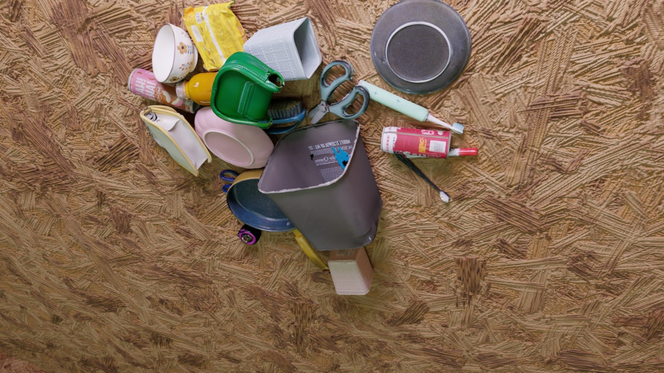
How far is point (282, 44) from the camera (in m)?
0.835
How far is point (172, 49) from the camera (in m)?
0.913
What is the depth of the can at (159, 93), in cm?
102.3
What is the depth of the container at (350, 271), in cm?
121.5
